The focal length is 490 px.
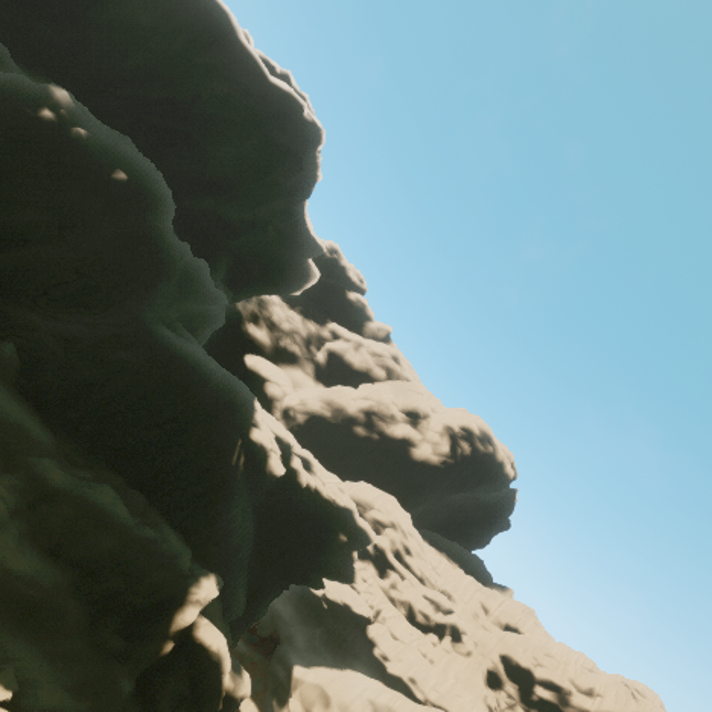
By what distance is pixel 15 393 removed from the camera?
2315cm

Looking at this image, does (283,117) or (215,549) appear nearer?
(215,549)

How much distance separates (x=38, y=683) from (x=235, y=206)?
43.8m

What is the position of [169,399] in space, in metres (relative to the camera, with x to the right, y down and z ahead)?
(-12.14, 2.77, 30.36)

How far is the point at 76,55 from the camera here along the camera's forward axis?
3800cm

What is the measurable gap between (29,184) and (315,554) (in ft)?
106

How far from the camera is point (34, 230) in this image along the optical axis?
82.8 ft

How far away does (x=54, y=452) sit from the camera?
76.8 feet

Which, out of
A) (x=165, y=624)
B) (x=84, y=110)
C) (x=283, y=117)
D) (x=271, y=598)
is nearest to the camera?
(x=165, y=624)

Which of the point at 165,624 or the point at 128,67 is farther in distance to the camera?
the point at 128,67

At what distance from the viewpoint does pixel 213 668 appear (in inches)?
961

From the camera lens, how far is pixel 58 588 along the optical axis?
18442 millimetres

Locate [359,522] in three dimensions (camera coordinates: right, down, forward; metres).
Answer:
(0.07, 14.14, 41.79)

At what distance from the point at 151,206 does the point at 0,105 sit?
8.36m

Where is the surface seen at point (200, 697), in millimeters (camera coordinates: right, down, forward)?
(-7969, 17178, 24039)

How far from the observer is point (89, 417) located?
87.3 ft

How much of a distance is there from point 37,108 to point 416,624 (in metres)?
59.1

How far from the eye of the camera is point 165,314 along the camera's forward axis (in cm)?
3410

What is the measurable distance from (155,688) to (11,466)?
12174 millimetres

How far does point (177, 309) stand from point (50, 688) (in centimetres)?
2538

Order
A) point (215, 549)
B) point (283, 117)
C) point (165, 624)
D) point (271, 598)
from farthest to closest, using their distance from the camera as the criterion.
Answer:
1. point (283, 117)
2. point (271, 598)
3. point (215, 549)
4. point (165, 624)

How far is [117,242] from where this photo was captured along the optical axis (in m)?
26.0

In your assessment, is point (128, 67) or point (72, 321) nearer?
point (72, 321)
